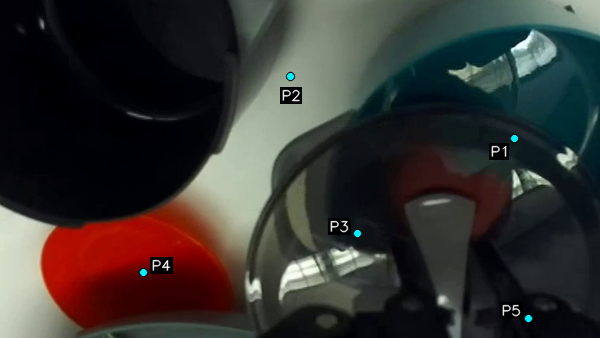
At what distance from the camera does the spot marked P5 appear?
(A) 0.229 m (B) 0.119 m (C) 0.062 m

(B)

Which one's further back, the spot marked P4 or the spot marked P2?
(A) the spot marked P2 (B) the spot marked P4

(B)

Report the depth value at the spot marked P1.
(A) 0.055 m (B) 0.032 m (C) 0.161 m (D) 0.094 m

(C)

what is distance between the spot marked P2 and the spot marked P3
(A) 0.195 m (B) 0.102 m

(B)

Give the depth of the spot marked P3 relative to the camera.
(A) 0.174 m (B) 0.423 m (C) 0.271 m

(A)

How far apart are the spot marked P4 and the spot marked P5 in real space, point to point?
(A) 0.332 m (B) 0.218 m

(B)

